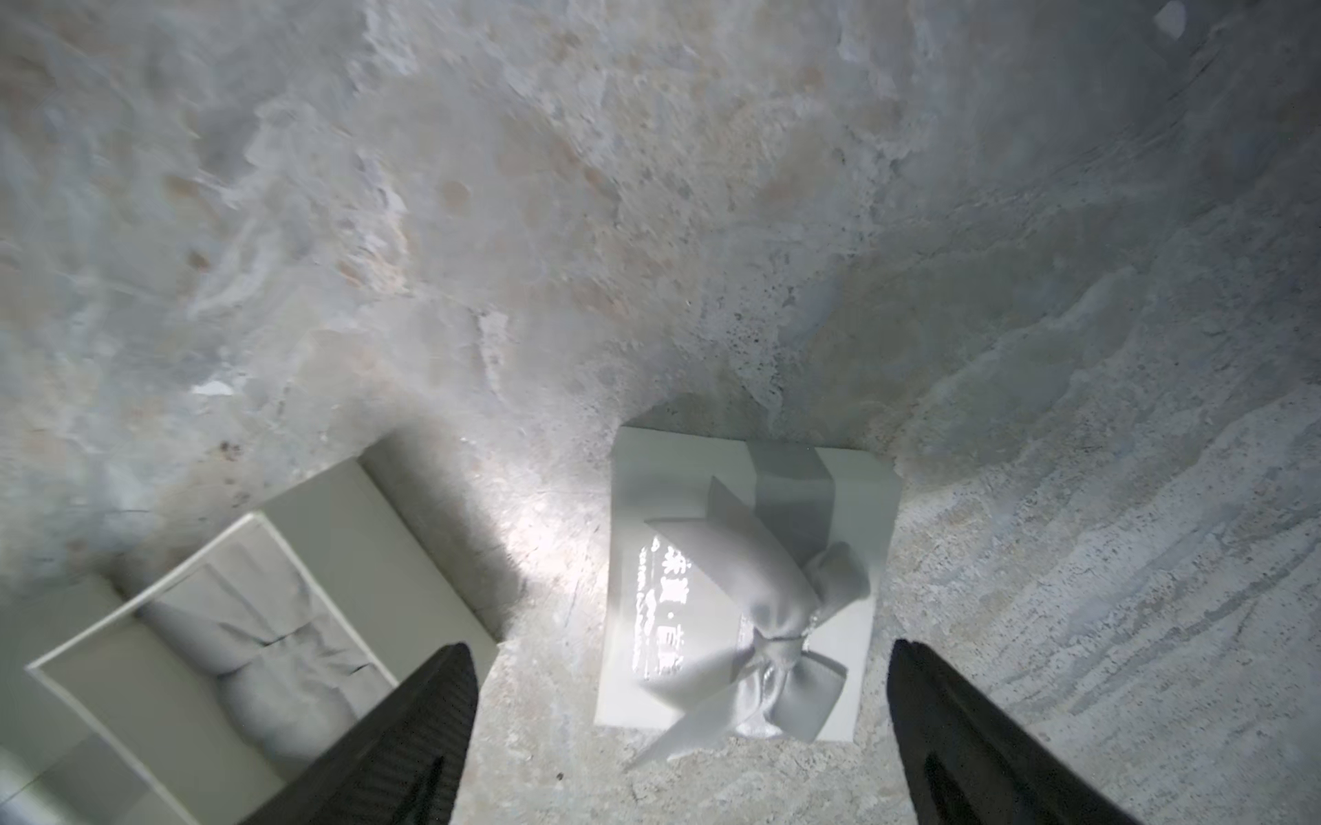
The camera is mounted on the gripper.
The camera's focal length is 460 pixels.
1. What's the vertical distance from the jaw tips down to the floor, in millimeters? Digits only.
51
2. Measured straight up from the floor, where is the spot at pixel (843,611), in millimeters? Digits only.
27
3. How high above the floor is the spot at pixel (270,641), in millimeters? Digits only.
0
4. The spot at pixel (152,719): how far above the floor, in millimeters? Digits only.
19
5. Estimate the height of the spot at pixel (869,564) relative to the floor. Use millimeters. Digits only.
26
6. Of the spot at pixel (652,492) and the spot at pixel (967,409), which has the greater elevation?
spot at pixel (652,492)
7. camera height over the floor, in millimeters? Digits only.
133
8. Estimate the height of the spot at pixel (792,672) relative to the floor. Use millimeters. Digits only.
29
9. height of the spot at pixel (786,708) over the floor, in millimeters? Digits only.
30
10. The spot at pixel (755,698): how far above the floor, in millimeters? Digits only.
30
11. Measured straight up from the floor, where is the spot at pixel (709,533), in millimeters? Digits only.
28
